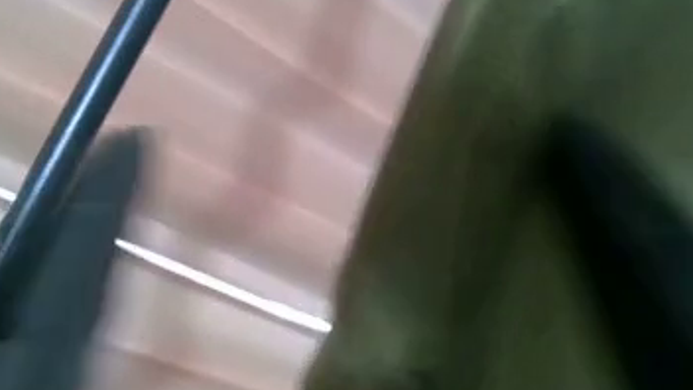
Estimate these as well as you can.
Q: i need the depth for pixel (247, 249)
Measure in inches. No need to be exact.
A: 27 inches.
Q: If I drew a straight line from pixel (247, 249) to pixel (266, 40), how long would it be? Measure in inches. No need to be exact.
A: 9 inches.
Q: How far off is pixel (312, 65) from pixel (215, 30)? Measure in inches. No need to be exact.
A: 4 inches.
Q: Checking: how far is pixel (349, 105) from my camera right now? Measure in inches. No need to be exact.
A: 28 inches.
Q: Depth reading at pixel (156, 109)? Measure in inches. No need to be exact.
A: 23 inches.
